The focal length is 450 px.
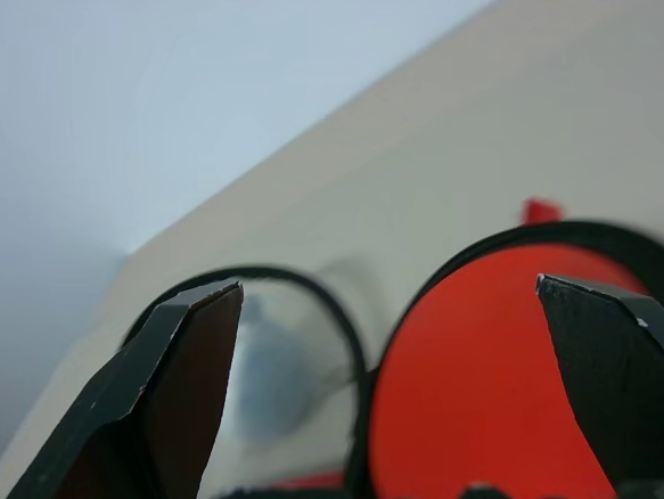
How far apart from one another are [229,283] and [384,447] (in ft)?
0.495

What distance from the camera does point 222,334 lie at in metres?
0.090

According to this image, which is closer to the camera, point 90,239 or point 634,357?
point 634,357

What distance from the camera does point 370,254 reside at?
34.6cm

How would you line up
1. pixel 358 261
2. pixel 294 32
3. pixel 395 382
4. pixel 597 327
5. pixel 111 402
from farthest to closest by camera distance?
pixel 294 32 > pixel 358 261 > pixel 395 382 > pixel 597 327 > pixel 111 402

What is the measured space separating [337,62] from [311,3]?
0.245 ft

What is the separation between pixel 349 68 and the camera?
1.838 feet

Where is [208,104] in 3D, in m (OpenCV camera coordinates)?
(-0.169, -0.200, 0.617)

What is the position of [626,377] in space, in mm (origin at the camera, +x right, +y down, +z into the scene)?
(48, 21, 72)

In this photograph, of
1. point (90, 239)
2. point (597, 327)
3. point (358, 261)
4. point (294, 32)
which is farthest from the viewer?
point (90, 239)

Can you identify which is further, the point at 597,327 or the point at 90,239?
the point at 90,239

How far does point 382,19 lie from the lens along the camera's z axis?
51.4cm

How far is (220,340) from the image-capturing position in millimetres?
88

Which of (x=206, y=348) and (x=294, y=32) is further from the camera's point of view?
(x=294, y=32)

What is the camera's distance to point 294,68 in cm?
56.6

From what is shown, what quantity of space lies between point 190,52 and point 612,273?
542mm

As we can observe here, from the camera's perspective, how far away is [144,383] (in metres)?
0.062

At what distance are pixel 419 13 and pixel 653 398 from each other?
530 millimetres

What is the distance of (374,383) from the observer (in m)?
0.241

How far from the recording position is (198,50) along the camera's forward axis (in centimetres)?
55.8

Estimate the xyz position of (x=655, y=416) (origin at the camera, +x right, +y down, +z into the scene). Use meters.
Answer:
(0.049, 0.025, 0.067)

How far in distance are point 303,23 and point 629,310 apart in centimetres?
53.2
